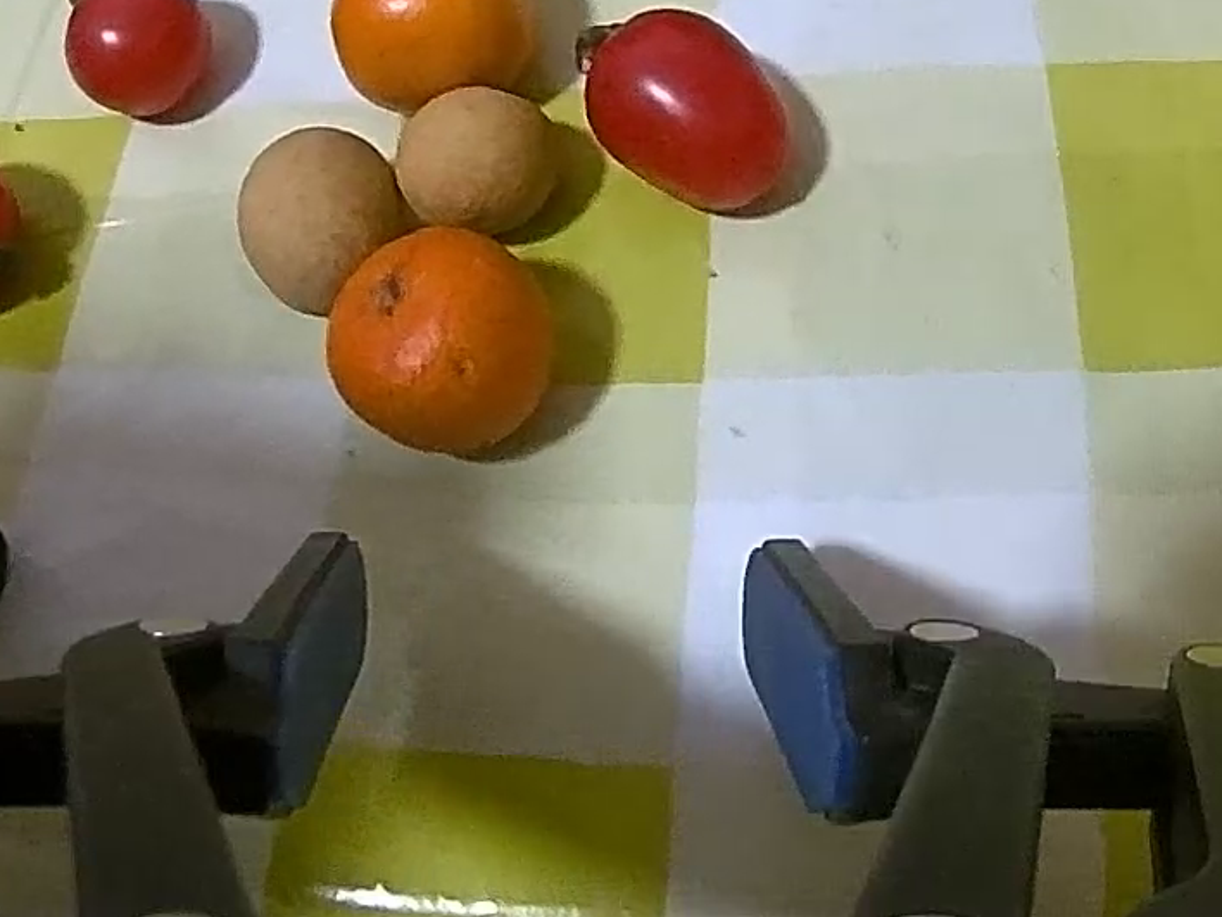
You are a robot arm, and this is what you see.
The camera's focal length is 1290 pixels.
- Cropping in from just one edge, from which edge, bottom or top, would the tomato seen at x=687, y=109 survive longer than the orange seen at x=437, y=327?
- Bottom.
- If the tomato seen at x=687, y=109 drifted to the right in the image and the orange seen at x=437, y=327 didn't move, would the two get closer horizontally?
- No.
